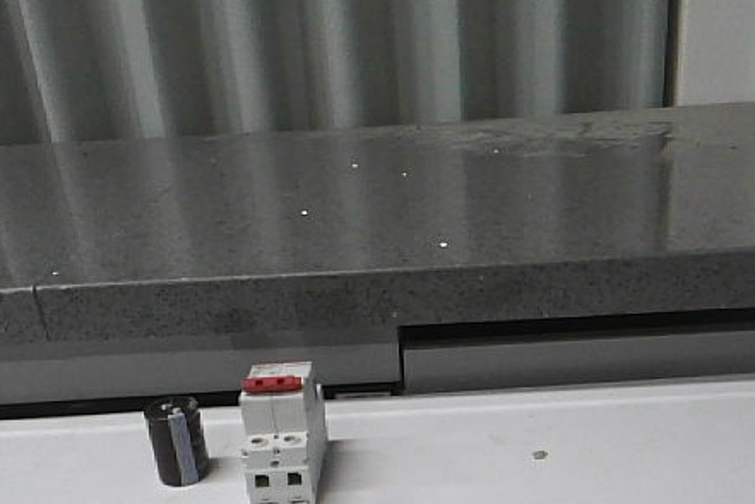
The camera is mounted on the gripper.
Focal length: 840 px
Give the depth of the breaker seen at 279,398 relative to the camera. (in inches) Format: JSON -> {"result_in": 17.7}
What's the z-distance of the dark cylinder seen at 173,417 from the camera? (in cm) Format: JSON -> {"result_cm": 47.3}
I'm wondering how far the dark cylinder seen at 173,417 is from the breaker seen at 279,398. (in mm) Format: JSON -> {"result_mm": 69}
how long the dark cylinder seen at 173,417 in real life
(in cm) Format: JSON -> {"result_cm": 5.1}
